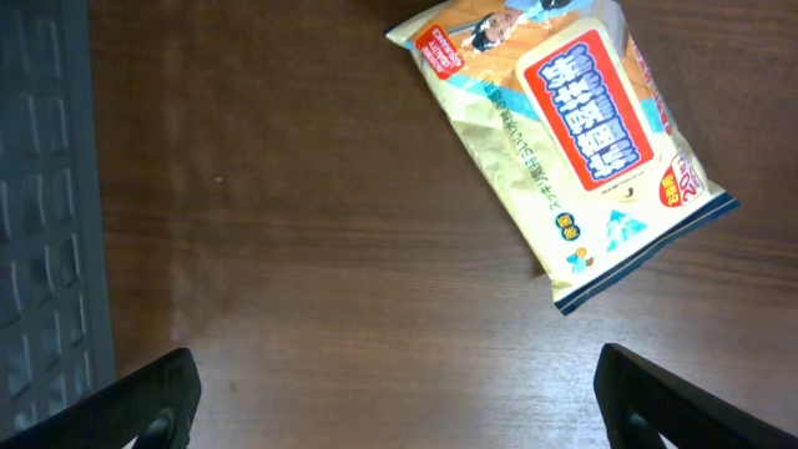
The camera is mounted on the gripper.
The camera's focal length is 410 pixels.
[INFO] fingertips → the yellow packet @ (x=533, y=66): 20.1 cm.
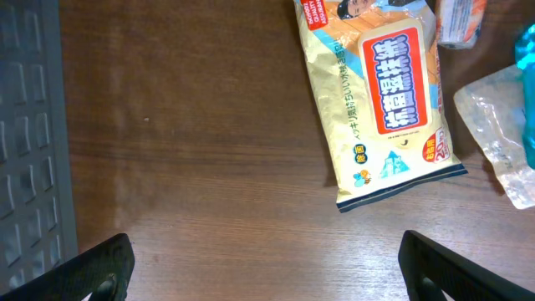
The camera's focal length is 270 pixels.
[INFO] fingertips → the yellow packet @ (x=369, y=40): 20.8 cm.
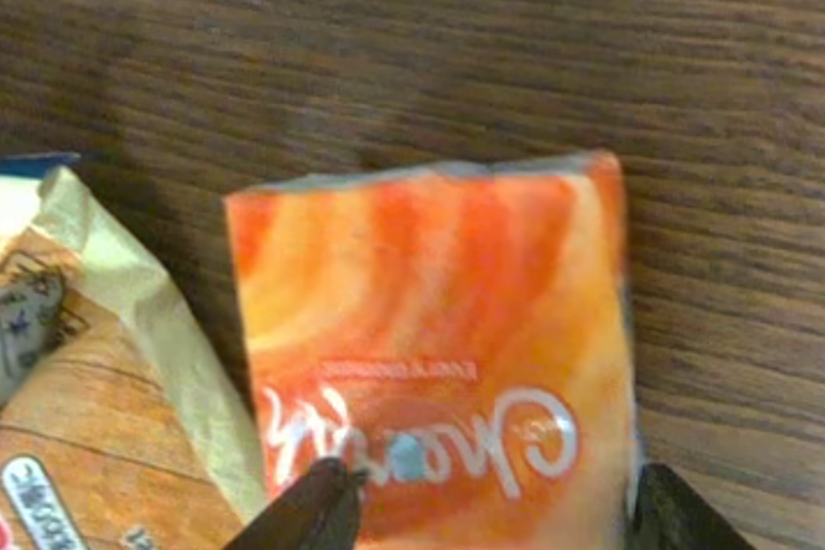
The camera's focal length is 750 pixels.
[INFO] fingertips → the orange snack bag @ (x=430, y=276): 2.9 cm.
